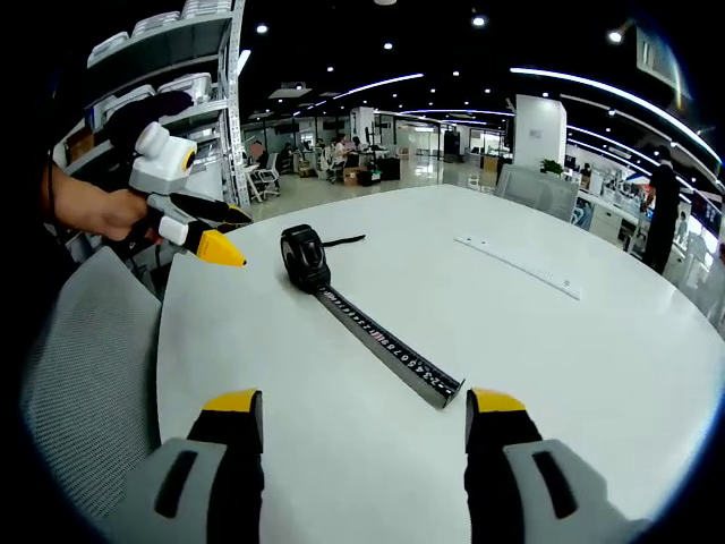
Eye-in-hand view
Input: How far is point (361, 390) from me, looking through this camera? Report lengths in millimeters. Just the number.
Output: 207
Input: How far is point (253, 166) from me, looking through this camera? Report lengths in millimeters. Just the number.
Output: 3773
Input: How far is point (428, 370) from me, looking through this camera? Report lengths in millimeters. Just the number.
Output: 205
